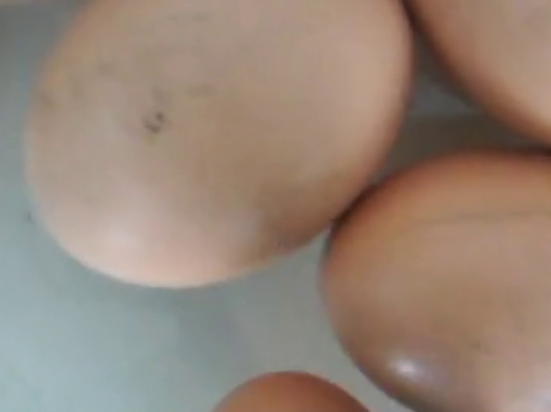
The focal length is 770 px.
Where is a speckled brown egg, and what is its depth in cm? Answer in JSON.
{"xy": [220, 102], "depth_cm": 9.4}
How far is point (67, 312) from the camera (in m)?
0.146
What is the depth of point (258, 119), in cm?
9.4
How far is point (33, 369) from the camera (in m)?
0.150
